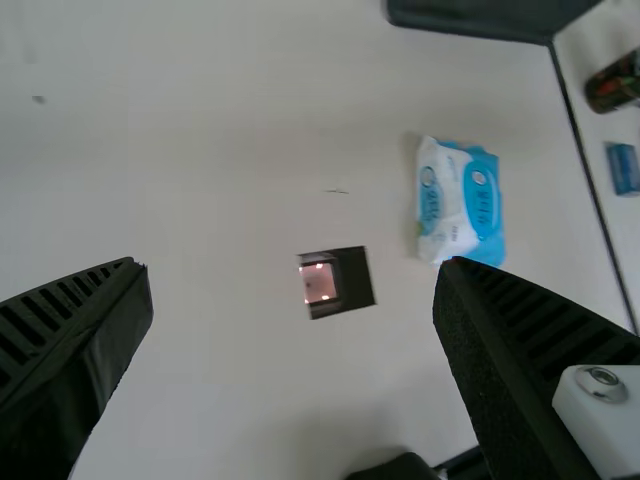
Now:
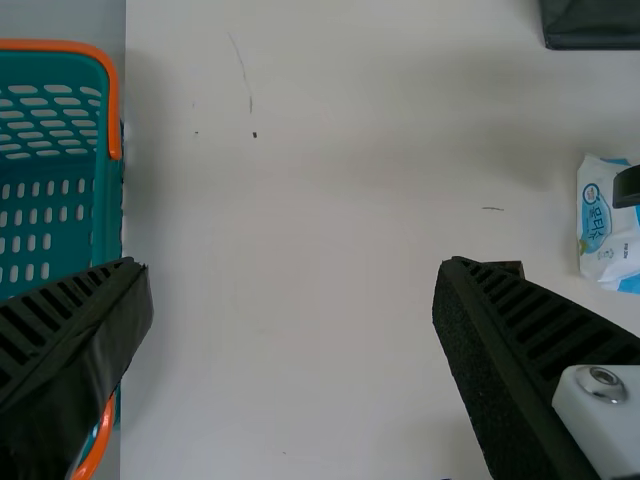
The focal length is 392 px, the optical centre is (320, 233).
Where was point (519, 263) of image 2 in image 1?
[363, 248]
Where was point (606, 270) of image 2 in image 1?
[439, 252]
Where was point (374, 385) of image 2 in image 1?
[207, 399]
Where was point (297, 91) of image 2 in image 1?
[100, 42]
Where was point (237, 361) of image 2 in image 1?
hidden
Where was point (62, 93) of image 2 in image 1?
out of view
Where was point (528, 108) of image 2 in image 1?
[372, 85]
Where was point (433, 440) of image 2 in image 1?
[275, 447]
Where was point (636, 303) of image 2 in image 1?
hidden
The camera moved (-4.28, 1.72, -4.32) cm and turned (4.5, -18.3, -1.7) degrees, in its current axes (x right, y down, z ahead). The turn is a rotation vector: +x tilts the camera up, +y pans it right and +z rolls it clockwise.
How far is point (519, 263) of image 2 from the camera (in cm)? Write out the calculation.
In image 1: (363, 248)
Lens distortion: small
Without the rotation = (363, 248) rotated by (-4.5, 18.3, 1.7) degrees = (499, 286)
Parallax in y = 286 − 263 = 23 px
Pixels from centre = 286 − 233 = 53 px
Depth = (focal length × move down − pixels from centre × move ahead) ÷ parallax = (392 × 1.72 − 53 × (-4.32)) ÷ 23 = (674.24 − (-228.96)) ÷ 23 = 903.2 ÷ 23 = 39.3 cm
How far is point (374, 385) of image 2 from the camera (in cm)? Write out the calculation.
In image 1: (207, 399)
Lens distortion: small
Without the rotation = (207, 399) rotated by (-4.5, 18.3, 1.7) degrees = (328, 427)
Parallax in x = 328 − 374 = -46 px
Pixels from centre = 328 − 320 = 8 px
Depth = (focal length × move right − pixels from centre × move ahead) ÷ parallax = (392 × (-4.28) − 8 × (-4.32)) ÷ (-46) = (-1677.76 − (-34.56)) ÷ (-46) = -1643.2 ÷ (-46) = 35.7 cm
